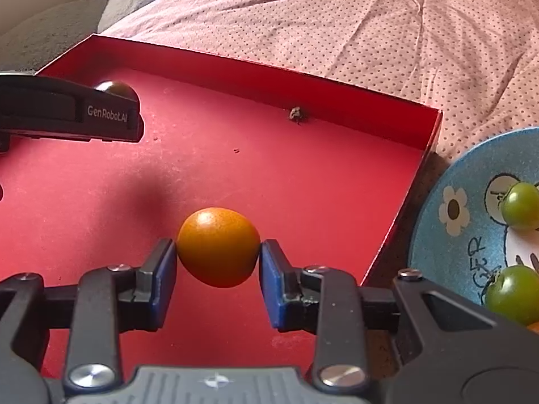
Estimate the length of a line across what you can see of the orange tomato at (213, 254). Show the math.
Actual size ≈ 2.4 cm
Endpoints: (200, 281), (235, 211)
Size in pixels = √((235 − 200)² + (281 − 211)²) = 78 px
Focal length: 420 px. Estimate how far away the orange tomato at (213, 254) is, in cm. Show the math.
Distance = focal length × actual size ÷ size in pixels = 420 × 2.4 ÷ 78 = 12.9 cm
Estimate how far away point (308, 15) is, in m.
0.401
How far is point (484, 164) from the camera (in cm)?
21.1
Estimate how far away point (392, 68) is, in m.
0.314
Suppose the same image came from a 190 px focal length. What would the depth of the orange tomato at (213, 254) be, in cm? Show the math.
Distance = focal length × actual size ÷ size in pixels = 190 × 2.4 ÷ 78 = 5.8 cm
